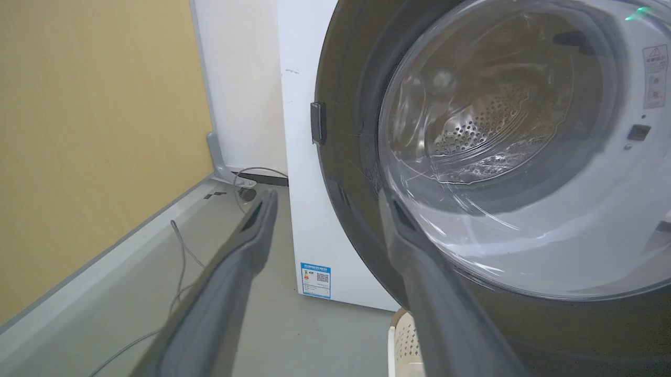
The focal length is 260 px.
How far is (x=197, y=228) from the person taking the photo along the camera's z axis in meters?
0.920

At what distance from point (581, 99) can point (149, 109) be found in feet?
3.371

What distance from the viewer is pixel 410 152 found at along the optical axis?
43.3cm

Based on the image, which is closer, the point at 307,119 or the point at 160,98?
the point at 307,119

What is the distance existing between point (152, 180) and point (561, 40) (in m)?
1.038

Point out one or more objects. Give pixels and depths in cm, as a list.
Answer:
- yellow wall (105, 130): 67.0 cm
- door (498, 157): 41.2 cm

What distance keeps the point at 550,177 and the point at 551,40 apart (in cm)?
20.0

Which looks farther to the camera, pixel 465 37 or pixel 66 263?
pixel 66 263

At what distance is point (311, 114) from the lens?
1.193 ft

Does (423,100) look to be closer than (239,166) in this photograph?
Yes

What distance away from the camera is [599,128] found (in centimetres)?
33.4

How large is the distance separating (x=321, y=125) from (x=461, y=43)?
21.6 centimetres

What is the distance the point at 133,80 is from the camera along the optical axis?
2.383ft

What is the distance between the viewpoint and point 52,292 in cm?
58.8

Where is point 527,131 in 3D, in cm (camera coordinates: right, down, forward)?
(30.0, -7.8, 38.6)

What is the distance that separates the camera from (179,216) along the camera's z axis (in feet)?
3.231

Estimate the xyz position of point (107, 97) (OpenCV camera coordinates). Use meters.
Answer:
(-0.599, -0.225, 0.663)

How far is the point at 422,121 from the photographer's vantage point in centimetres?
41.0
